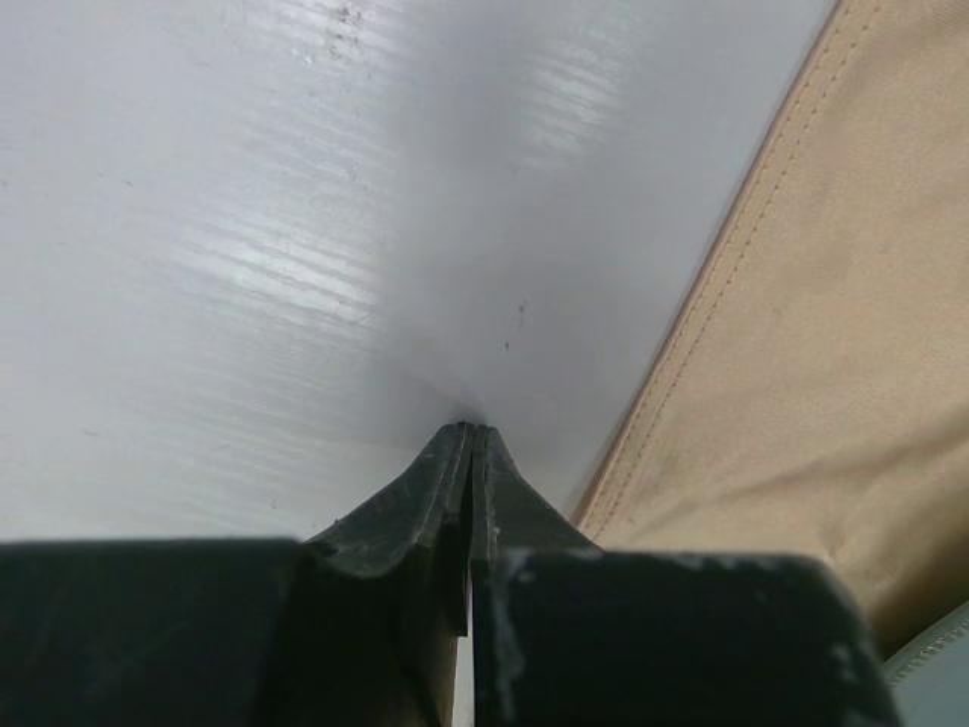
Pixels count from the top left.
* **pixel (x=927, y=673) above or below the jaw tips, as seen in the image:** below
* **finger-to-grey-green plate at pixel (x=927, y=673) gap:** 165 mm
